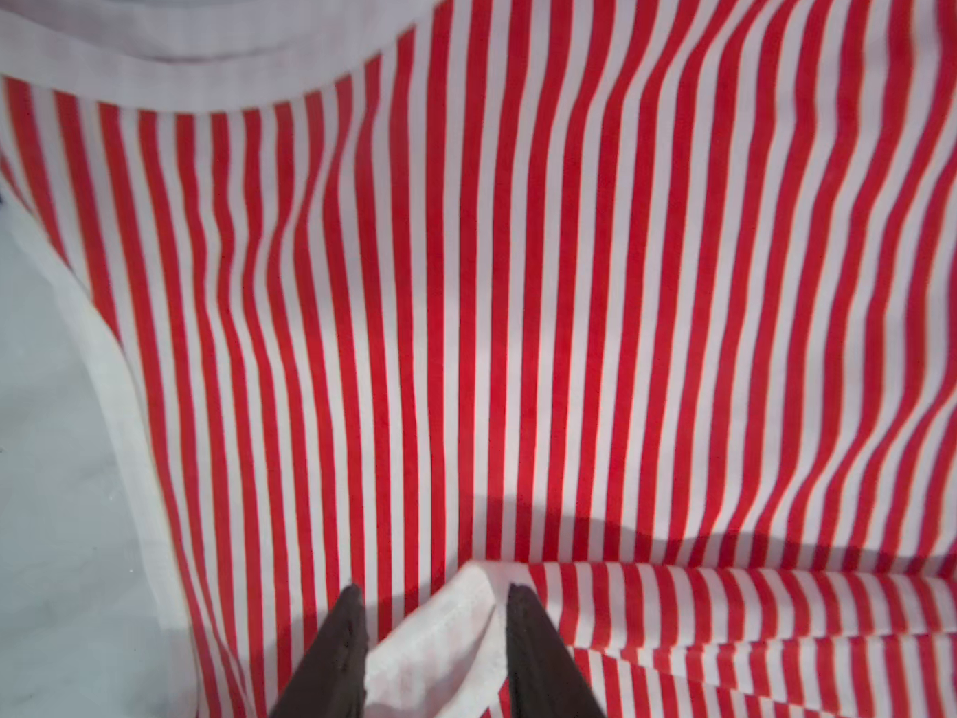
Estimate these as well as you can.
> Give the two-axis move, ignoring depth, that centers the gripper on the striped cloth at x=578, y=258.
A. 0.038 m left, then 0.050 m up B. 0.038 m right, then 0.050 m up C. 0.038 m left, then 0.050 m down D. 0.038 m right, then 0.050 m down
B.
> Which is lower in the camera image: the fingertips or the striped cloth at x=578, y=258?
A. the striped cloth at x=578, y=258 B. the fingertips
B.
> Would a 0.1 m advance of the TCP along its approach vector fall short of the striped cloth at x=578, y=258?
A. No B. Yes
A.
